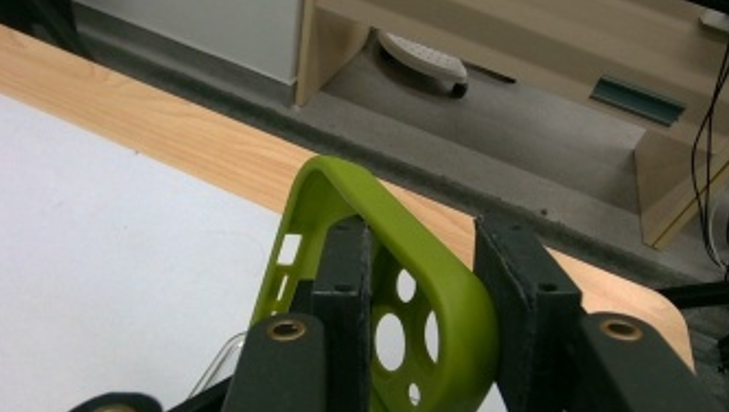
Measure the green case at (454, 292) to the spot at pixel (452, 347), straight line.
10 millimetres

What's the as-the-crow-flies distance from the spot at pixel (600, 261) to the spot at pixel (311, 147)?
901 millimetres

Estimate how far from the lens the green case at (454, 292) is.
85 millimetres

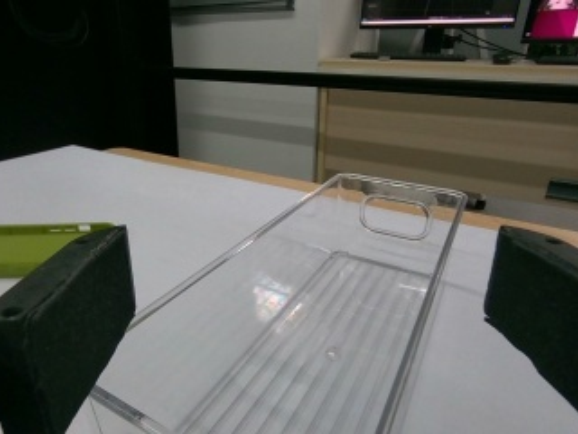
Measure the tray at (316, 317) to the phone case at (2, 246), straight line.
288 millimetres

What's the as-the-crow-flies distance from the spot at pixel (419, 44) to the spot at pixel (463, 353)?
1922 millimetres

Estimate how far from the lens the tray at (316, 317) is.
264 millimetres

